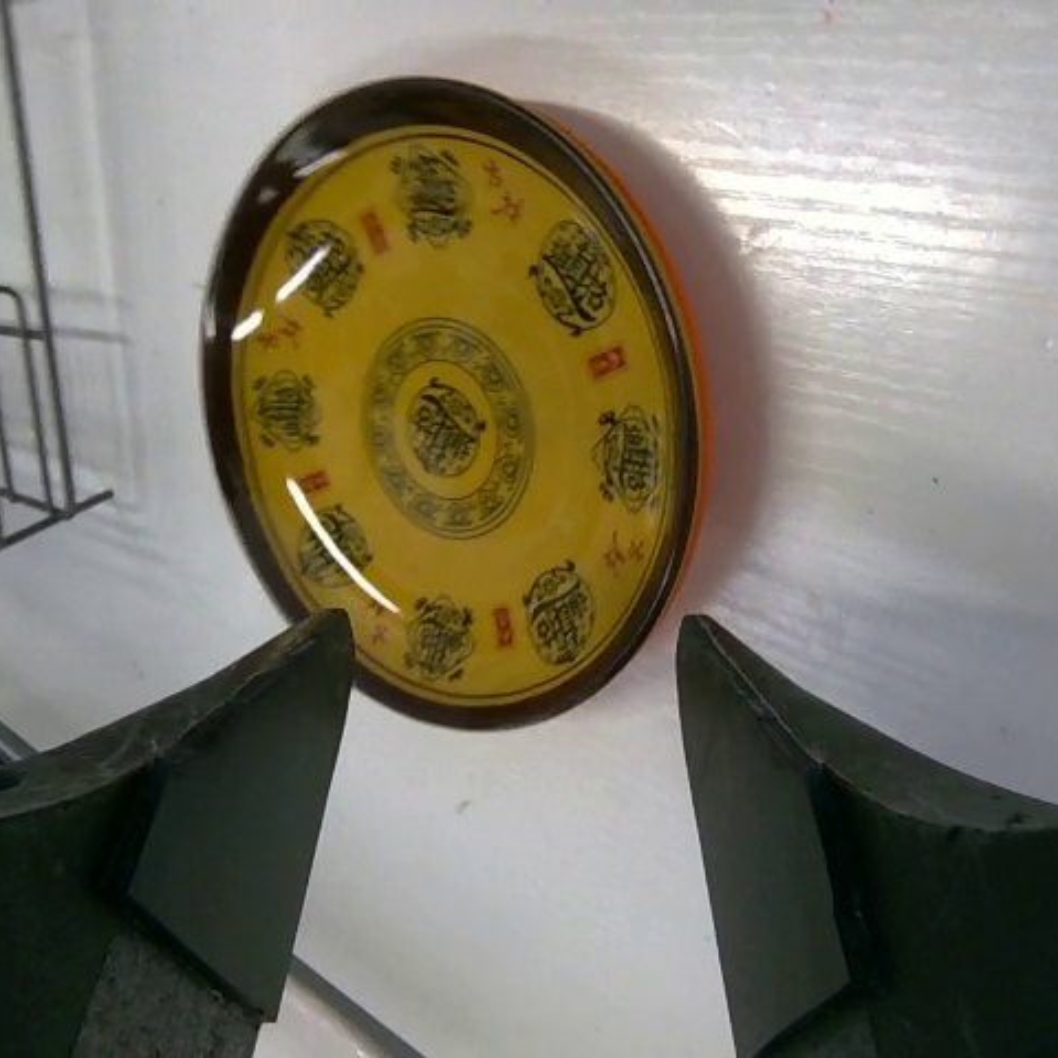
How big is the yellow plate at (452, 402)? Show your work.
True size ≈ 14.6 cm
Edges: (451, 82), (451, 724)
Size in the image = 724 − 82 = 642 px
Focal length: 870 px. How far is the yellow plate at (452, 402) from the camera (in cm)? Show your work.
Depth = focal length × true size ÷ size in the image = 870 × 14.6 ÷ 642 = 19.8 cm
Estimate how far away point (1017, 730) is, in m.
0.163
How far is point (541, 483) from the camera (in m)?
0.201
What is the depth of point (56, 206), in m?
0.302
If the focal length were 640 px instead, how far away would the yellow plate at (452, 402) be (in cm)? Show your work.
Depth = focal length × true size ÷ size in the image = 640 × 14.6 ÷ 642 = 14.6 cm
